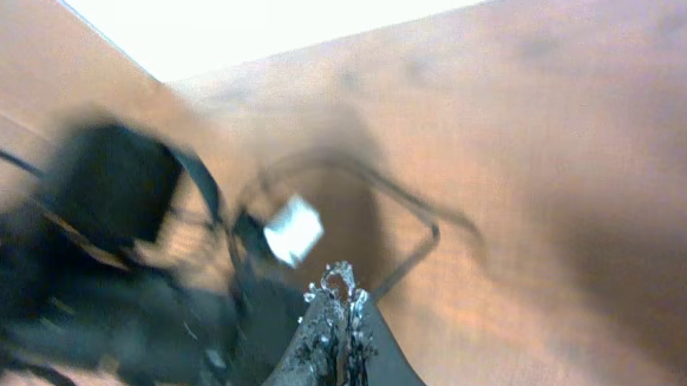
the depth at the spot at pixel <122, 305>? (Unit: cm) I'd say 18.3 cm.
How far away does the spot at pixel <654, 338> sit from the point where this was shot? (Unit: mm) The spot at pixel <654, 338> sits about 196 mm away.
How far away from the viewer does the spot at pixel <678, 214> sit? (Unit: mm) Roughly 217 mm from the viewpoint.
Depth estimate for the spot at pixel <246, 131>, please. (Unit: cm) Approximately 49.6 cm.
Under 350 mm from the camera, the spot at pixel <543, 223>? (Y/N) Y
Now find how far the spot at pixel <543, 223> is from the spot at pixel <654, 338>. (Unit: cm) It's about 8.3 cm.
